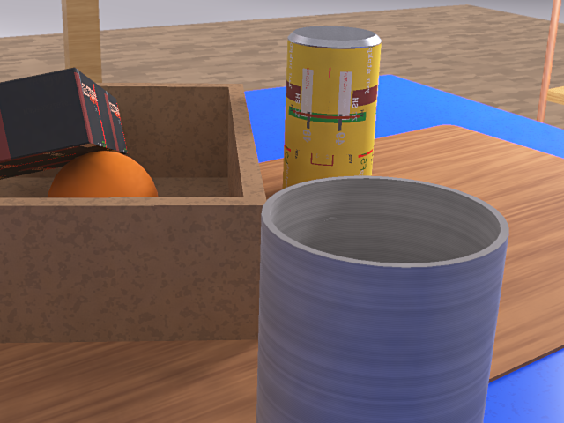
[request] At what distance from the camera does the mug seen at (376, 312) appear?
[reply] roughly 29.4 centimeters
[request] Where along the depth axis is point (376, 392), counting from the camera?
[reply] roughly 30.5 centimeters
[request] What's the distance to point (315, 275) from the camera position?
[reply] roughly 29.8 centimeters
[request] Estimate the distance from the camera to the can seen at (330, 103).
[reply] roughly 60.4 centimeters
[request] The box seen at (10, 127) and point (337, 104): which is further from the camera?
[reply] point (337, 104)
